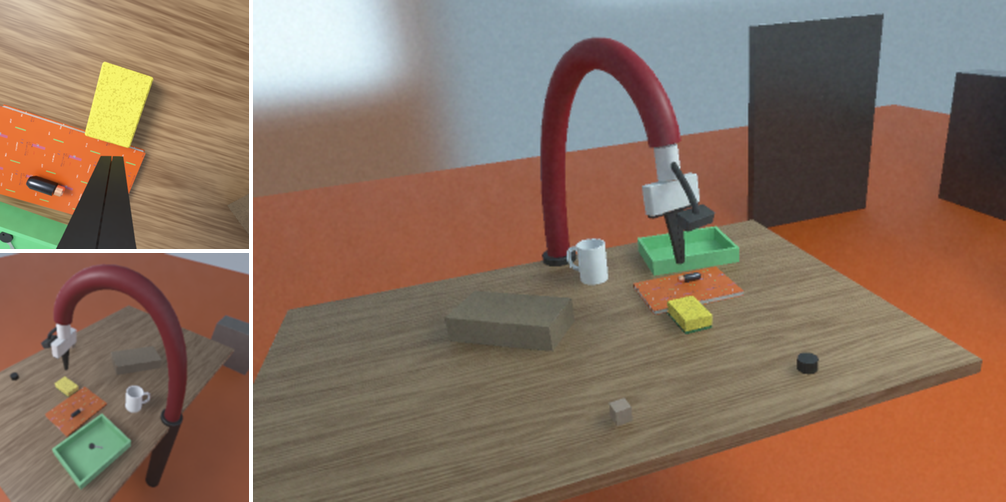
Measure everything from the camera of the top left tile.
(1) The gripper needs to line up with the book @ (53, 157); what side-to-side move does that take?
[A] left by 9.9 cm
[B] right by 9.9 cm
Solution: [A]
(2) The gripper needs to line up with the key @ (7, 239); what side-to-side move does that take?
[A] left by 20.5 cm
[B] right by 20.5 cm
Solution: [A]
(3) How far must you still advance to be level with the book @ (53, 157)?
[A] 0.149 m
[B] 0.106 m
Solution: [B]
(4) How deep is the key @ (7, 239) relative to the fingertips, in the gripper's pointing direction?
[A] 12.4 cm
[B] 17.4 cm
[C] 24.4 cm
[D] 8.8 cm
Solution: [D]
